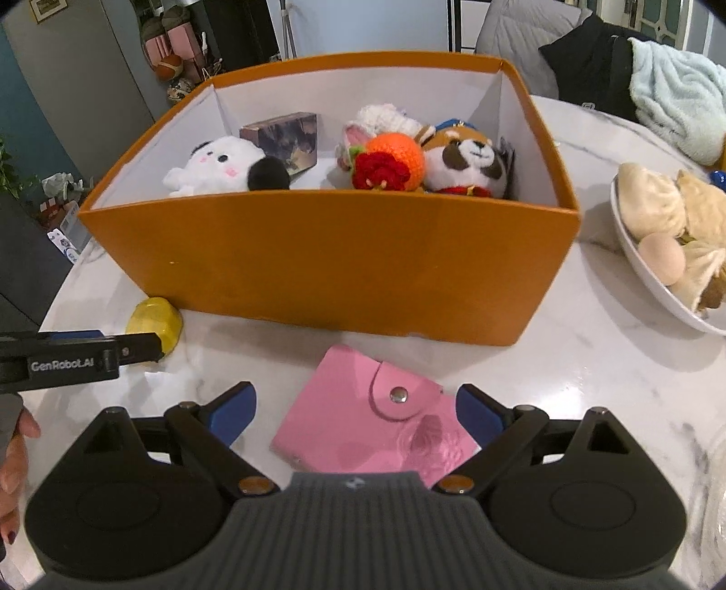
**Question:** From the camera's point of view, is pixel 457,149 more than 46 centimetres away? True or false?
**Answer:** False

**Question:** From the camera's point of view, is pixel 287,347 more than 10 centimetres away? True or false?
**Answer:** True

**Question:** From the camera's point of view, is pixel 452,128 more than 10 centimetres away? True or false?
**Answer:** True

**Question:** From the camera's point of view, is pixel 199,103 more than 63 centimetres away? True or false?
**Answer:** False

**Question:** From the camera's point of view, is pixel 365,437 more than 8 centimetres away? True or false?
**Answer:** True

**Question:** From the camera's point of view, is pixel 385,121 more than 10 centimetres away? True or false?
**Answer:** True

